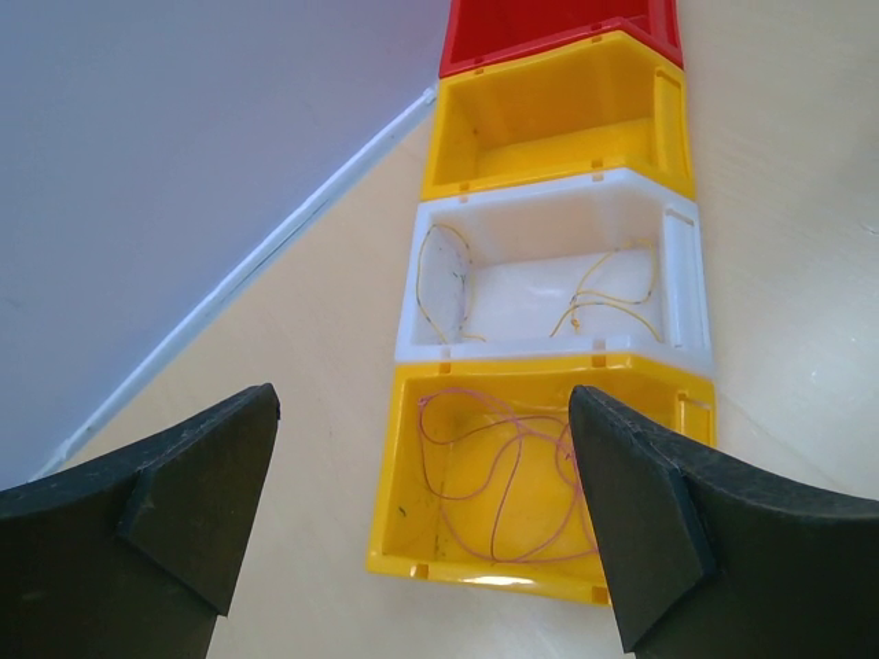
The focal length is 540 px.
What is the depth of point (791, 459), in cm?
29.5
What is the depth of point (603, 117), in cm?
42.7
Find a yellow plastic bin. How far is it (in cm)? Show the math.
Pixel: (594, 103)
Opposite edges: (437, 116), (685, 115)
Apparent size = √((685 - 437)² + (116 - 115)²) = 248 px
Real size ≈ 17.8 cm
Distance from the camera = focal length · real size / apparent size = 540 · 17.8 / 248 = 38.8 cm
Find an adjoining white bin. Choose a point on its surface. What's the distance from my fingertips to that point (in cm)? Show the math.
Where the fingertips would meet: at (422, 395), depth ≈ 14.9 cm
Adjoining white bin: at (578, 264), depth ≈ 39.4 cm
Forward = object depth - fingertip depth = 39.4 - 14.9 = 24.5 cm
Right of the fingertips ≈ 10.5 cm
Down from the fingertips ≈ -7.0 cm
Straight-line distance = √(forward² + right² + down²) = √(24.5² + 10.5² + (-7.0)²) = 27.6 cm
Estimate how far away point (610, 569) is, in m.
0.119
